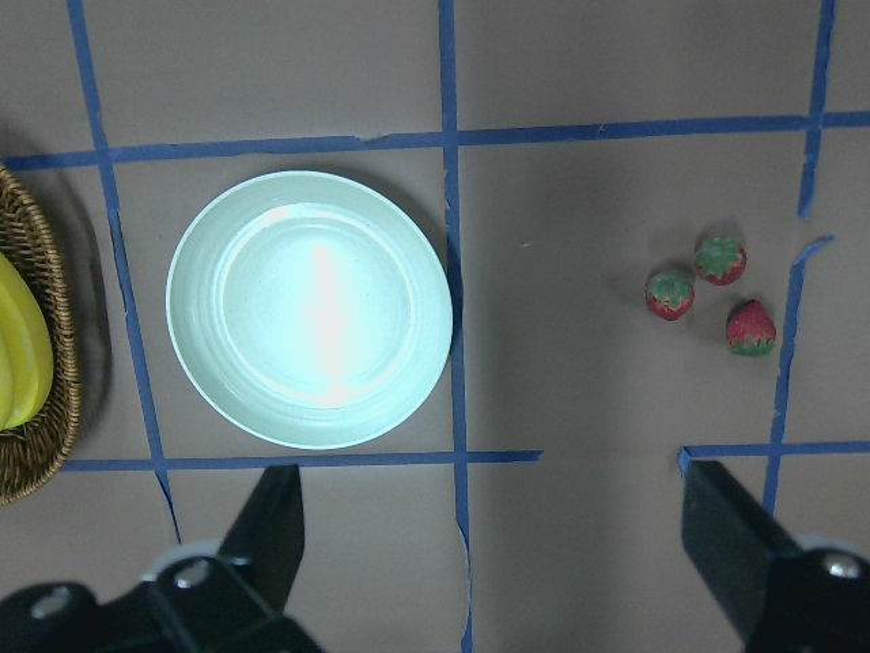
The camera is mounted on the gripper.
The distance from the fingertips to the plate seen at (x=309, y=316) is 0.32 m.
